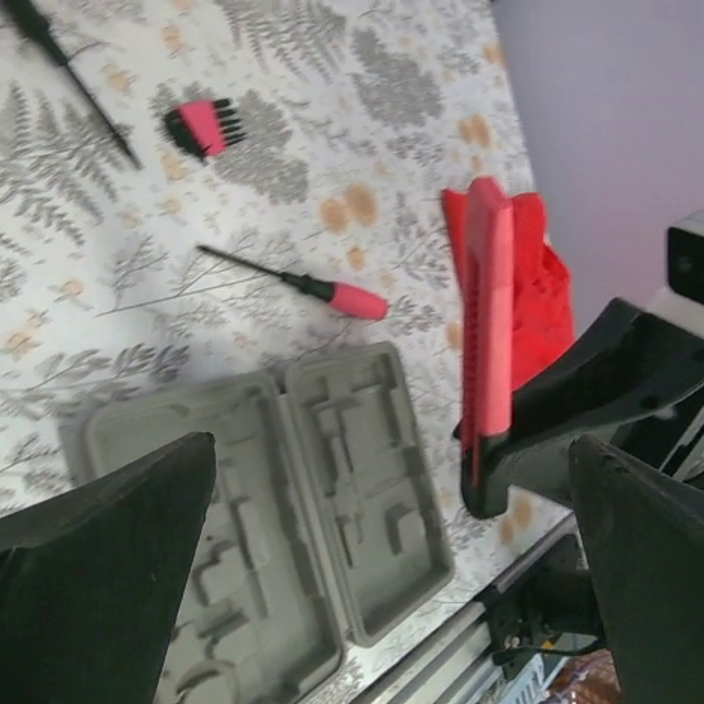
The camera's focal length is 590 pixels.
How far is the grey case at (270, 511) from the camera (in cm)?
36.8
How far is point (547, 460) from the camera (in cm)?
26.0
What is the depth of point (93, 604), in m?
0.091
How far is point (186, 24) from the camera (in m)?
0.405
